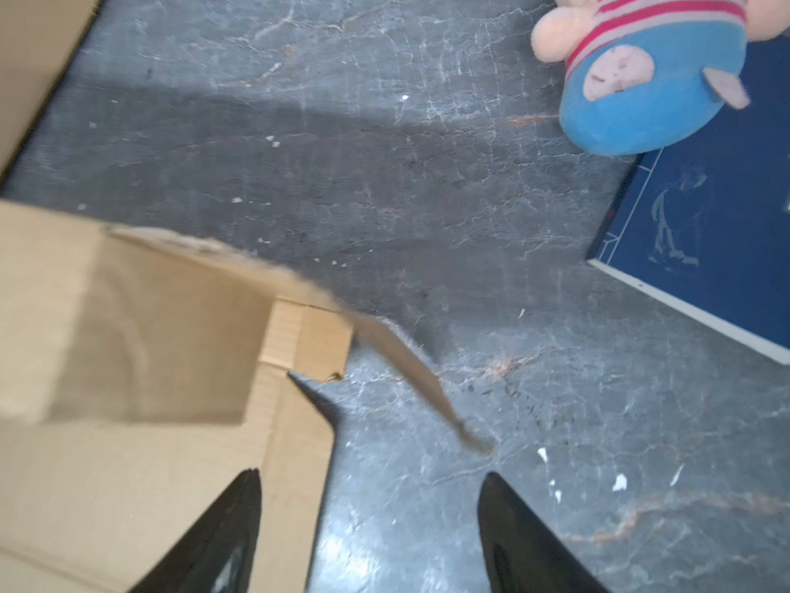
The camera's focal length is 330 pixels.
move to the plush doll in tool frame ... 14.9 cm right, 11.4 cm up, 14.1 cm forward.
